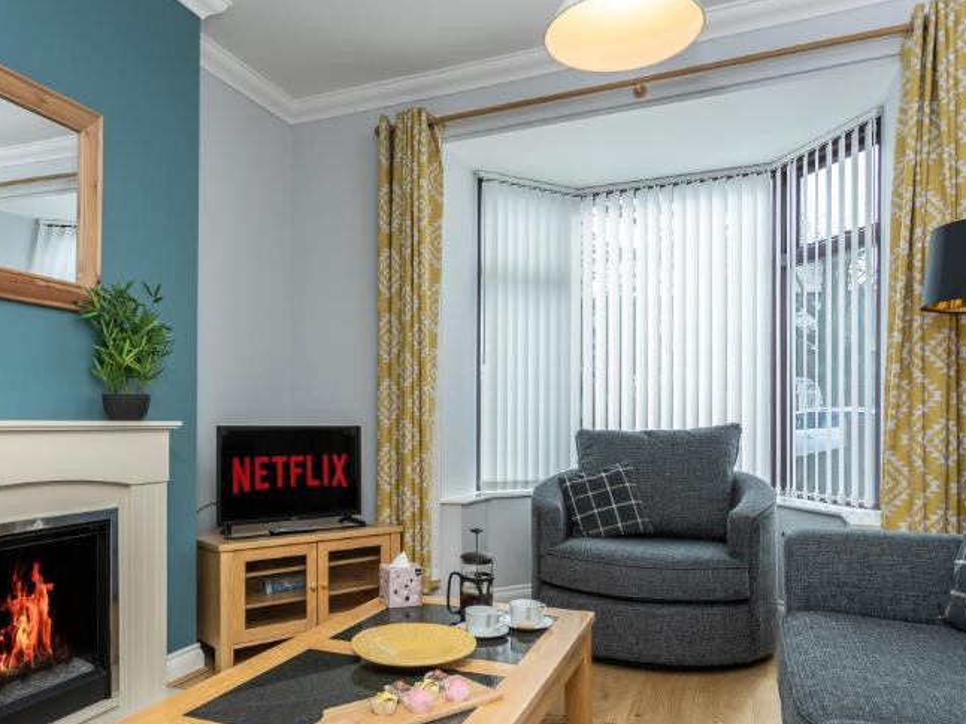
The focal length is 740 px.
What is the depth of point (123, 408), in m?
2.49
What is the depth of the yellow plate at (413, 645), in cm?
180.5
